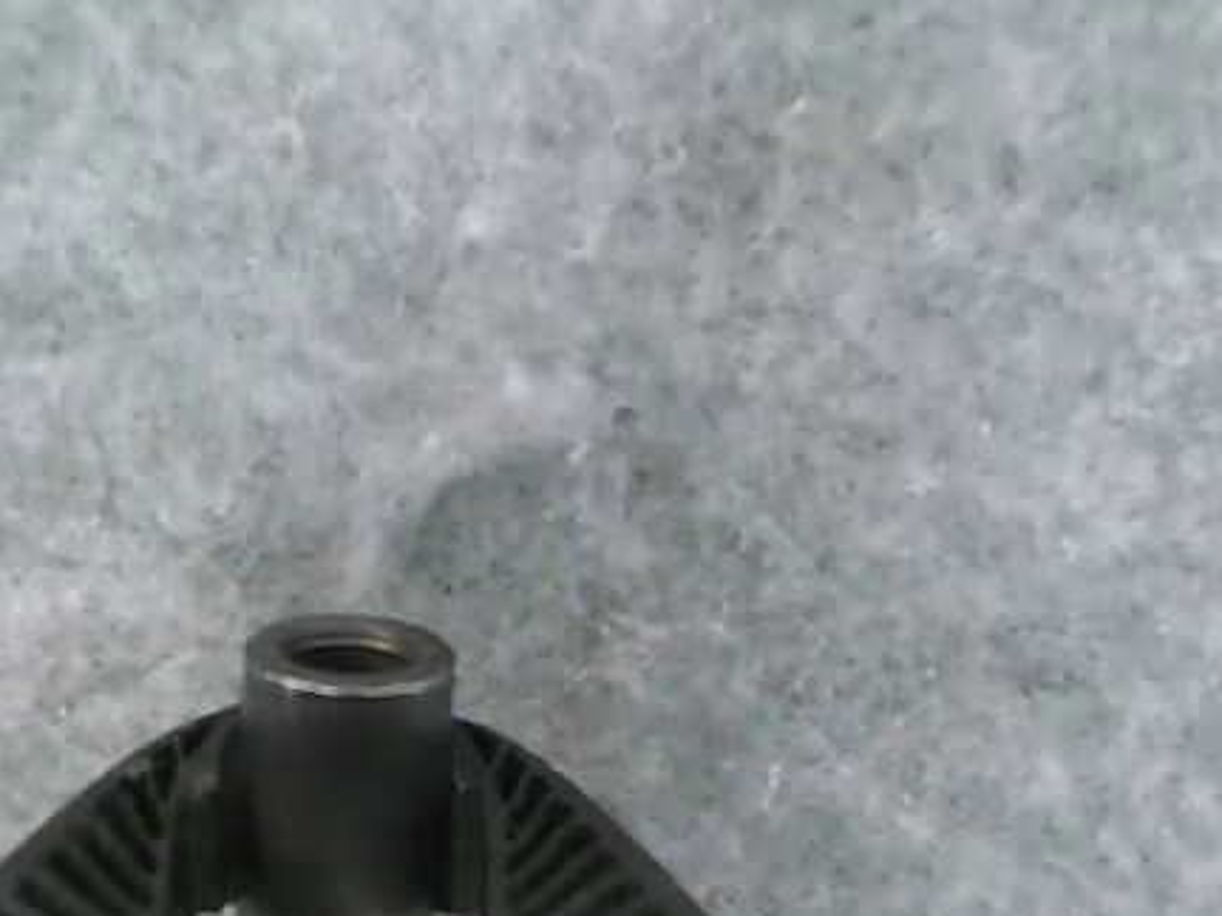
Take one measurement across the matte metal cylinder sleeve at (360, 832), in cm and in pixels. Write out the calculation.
Physical size: about 1.7 cm
Endpoints: (250, 832), (443, 832)
Size in pixels = 443 - 250 = 193 px
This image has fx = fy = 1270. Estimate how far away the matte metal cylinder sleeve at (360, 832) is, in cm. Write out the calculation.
Distance = focal length * physical size / size in pixels = 1270 * 1.7 / 193 = 11.2 cm
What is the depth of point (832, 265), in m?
0.138
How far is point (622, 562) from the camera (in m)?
0.136
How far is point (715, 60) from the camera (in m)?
0.137
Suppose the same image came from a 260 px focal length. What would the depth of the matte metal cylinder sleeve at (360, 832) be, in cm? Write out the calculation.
Distance = focal length * physical size / size in pixels = 260 * 1.7 / 193 = 2.3 cm
